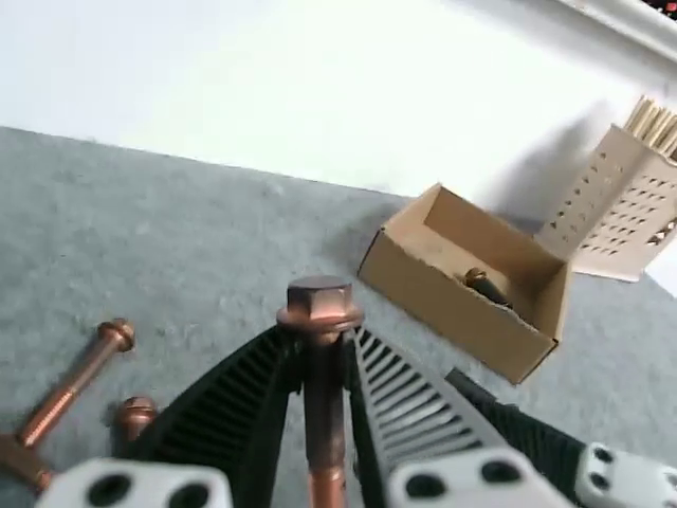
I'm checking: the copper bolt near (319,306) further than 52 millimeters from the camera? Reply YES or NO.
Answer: YES
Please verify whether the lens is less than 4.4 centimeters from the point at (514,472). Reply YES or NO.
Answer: NO
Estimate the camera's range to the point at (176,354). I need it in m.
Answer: 0.27 meters
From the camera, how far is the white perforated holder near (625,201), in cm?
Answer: 51 centimeters
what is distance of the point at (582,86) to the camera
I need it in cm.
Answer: 53 centimeters
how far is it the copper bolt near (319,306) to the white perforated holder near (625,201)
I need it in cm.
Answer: 51 centimeters
